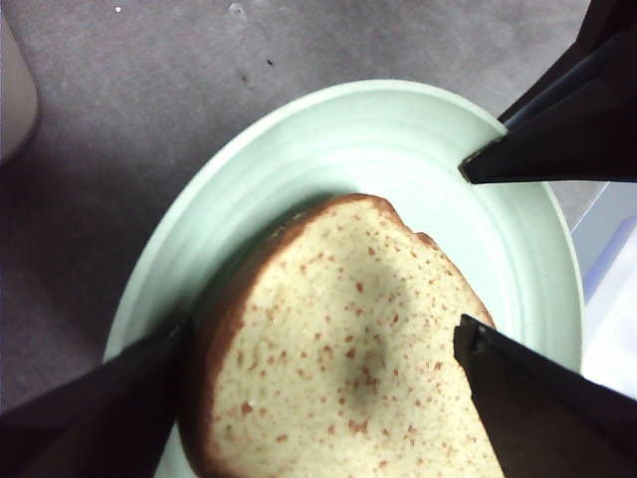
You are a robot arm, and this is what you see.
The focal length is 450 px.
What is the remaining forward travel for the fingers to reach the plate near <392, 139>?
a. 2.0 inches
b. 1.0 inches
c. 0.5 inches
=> a
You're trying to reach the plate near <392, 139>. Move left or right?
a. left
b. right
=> b
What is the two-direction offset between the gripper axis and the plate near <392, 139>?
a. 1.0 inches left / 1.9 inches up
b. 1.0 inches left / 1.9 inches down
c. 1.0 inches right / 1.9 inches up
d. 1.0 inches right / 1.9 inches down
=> c
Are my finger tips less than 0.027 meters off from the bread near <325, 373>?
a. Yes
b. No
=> a
